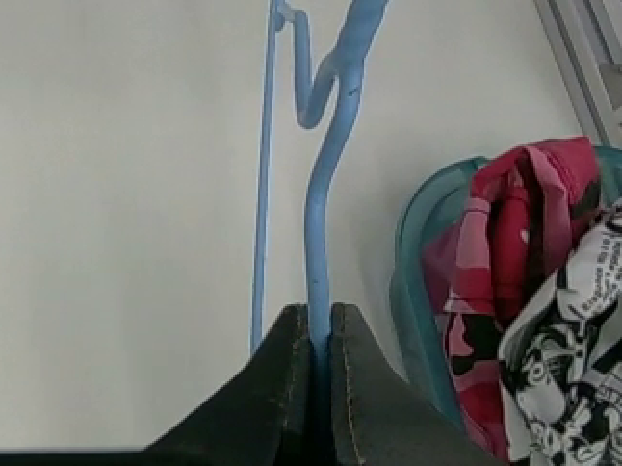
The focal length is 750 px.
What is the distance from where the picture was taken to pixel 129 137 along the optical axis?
0.511 meters

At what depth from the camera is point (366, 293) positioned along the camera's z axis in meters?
0.528

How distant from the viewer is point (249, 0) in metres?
0.584

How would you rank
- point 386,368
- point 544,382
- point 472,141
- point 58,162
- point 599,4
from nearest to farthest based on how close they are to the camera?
point 386,368
point 544,382
point 58,162
point 472,141
point 599,4

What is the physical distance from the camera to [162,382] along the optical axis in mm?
461

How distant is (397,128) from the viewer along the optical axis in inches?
23.12

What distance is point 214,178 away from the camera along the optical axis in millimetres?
521

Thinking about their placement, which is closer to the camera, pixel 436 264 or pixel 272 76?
pixel 436 264

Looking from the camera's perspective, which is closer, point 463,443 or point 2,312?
point 463,443

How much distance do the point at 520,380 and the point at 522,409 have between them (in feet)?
0.054

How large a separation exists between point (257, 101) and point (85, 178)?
0.139 m

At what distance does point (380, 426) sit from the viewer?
0.086 m

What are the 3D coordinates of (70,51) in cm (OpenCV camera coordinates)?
(-16.7, -12.6, 51.9)

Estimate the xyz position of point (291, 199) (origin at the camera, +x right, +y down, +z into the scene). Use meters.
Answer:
(-0.014, -0.024, 0.535)

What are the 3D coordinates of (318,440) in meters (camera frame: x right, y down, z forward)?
(0.001, 0.029, 0.106)

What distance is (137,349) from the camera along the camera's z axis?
1.521 ft

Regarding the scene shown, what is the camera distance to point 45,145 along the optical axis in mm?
490

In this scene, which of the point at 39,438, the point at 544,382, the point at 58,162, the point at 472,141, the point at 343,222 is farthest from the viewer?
the point at 472,141

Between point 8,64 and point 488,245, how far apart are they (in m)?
0.334

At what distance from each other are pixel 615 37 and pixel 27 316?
20.60 inches

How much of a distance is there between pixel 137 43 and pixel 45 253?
0.170 m

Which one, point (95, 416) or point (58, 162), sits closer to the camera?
point (95, 416)

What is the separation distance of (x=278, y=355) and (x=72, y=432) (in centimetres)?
36.0
